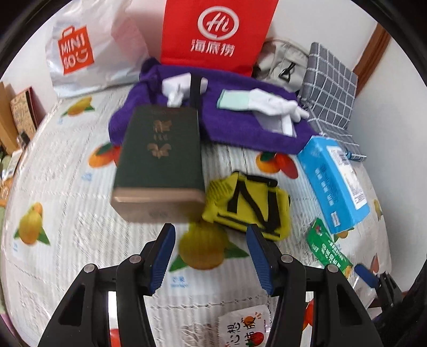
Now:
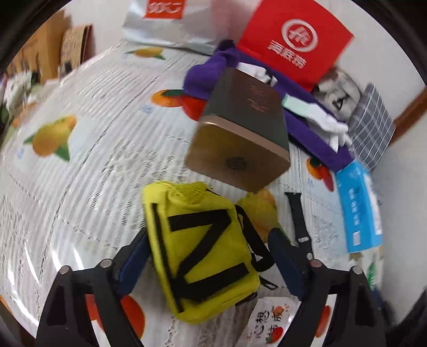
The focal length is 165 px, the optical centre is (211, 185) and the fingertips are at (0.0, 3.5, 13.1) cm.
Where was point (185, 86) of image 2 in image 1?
[110, 138]
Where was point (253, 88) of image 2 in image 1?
[159, 123]
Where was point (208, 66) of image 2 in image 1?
[126, 107]
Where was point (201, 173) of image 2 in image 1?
[142, 222]
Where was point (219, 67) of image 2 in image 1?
[136, 102]
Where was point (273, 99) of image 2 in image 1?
[185, 126]
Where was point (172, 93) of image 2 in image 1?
[103, 149]
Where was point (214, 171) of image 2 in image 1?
[150, 220]
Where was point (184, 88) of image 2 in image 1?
[111, 140]
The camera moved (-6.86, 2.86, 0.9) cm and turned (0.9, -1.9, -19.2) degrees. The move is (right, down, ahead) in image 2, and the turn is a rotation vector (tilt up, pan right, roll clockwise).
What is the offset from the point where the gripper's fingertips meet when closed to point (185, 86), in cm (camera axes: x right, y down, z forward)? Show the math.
Same point in image 1: (110, 138)
Lens distortion: too large to triangulate
Depth: about 18.8 cm
Right of the camera: about -3.5 cm
Down from the camera: about -13.2 cm
From the fingertips = (right, down, depth) - fingertips = (-3.5, -13.2, 18.8) - (0.0, 3.5, 13.1) = (-3.5, -16.7, 5.7) cm
Between the fingers? no
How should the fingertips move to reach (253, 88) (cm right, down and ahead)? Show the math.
Same point in image 1: (159, 123)
Lens distortion: too large to triangulate
Depth: about 14.5 cm
Right of the camera: about 4.4 cm
Down from the camera: about -10.0 cm
From the fingertips = (right, down, depth) - fingertips = (4.4, -10.0, 14.5) - (0.0, 3.5, 13.1) = (4.4, -13.5, 1.4) cm
Between the fingers? no
